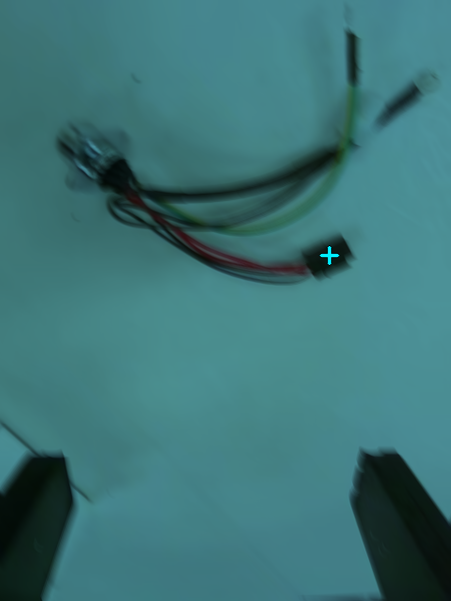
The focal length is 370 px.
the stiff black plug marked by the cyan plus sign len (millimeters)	26
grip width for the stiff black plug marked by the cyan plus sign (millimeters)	18
